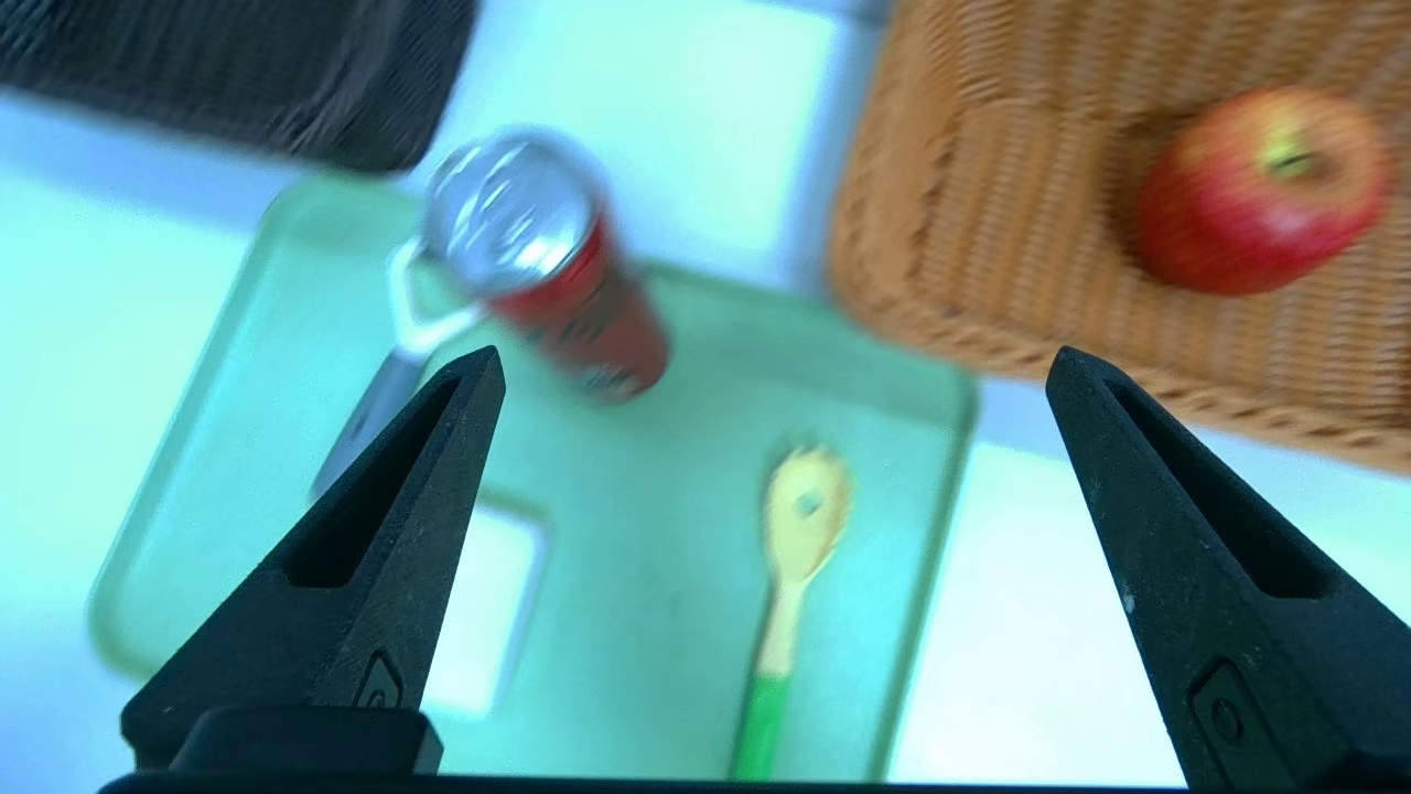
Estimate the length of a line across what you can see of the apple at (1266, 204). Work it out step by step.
Actual size ≈ 7.4 cm
Edge pixels: (1213, 107), (1304, 274)
Apparent size = sqrt((1304 - 1213)^2 + (274 - 107)^2) = 190 px
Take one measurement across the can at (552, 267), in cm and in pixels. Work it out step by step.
Actual size ≈ 4.8 cm
Edge pixels: (509, 322), (604, 204)
Apparent size = sqrt((604 - 509)^2 + (322 - 204)^2) = 151 px
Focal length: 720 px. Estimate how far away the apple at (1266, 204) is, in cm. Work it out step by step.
Distance from the camera = focal length * actual size / apparent size = 720 * 7.4 / 190 = 28.0 cm
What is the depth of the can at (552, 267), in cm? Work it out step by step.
Distance from the camera = focal length * actual size / apparent size = 720 * 4.8 / 151 = 22.9 cm
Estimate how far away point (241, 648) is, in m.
0.065
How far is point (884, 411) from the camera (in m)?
0.343
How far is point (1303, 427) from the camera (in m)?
0.241
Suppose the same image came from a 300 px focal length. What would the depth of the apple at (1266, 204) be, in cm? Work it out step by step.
Distance from the camera = focal length * actual size / apparent size = 300 * 7.4 / 190 = 11.7 cm
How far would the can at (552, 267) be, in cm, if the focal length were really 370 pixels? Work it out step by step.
Distance from the camera = focal length * actual size / apparent size = 370 * 4.8 / 151 = 11.8 cm
